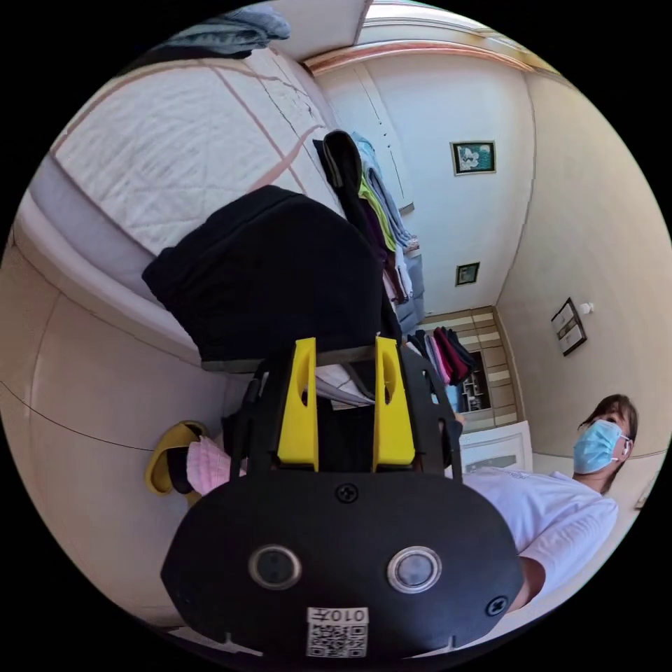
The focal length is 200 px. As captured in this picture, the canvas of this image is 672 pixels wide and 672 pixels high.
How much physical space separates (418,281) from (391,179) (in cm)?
212.2

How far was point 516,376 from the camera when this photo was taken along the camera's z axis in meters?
3.570

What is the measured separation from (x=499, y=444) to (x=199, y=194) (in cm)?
387.3

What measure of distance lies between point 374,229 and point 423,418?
969mm

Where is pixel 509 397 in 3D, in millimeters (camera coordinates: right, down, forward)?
(4193, 1359, 3682)

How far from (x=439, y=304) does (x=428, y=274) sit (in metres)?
1.311

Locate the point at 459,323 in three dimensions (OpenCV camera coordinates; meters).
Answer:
(3.358, -0.523, 4.962)

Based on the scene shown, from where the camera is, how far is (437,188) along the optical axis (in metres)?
2.235

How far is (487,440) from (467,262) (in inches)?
135.75

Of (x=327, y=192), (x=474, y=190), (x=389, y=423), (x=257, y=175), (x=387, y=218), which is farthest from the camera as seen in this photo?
(x=474, y=190)

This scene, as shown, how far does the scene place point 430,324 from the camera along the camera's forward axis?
17.338ft

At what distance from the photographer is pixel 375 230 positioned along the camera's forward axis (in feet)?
2.808

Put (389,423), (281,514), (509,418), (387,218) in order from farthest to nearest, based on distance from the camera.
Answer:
(509,418), (387,218), (389,423), (281,514)

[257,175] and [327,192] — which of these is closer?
[257,175]

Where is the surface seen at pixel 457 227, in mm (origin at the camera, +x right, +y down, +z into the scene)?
(2082, -2037, 2793)

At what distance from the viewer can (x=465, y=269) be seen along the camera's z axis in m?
3.649

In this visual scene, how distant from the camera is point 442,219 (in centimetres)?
271.2

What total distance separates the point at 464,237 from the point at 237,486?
4238mm

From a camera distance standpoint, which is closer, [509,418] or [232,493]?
[232,493]

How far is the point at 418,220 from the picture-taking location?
281.8 cm

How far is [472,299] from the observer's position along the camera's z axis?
180.40 inches

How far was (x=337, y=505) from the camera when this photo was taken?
0.142ft

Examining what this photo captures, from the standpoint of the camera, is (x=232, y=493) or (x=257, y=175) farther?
(x=257, y=175)
